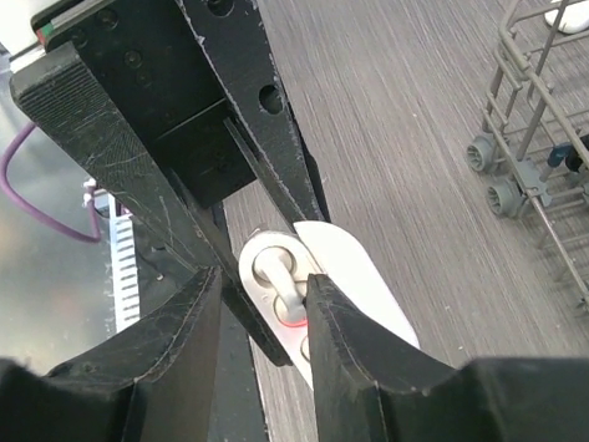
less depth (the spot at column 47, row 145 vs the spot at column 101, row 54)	The spot at column 101, row 54
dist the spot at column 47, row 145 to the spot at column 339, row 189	37.0 cm
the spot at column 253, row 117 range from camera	15.2 cm
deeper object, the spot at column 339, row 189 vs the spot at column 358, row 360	The spot at column 339, row 189
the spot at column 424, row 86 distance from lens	52.0 cm
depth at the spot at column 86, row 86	13.2 cm
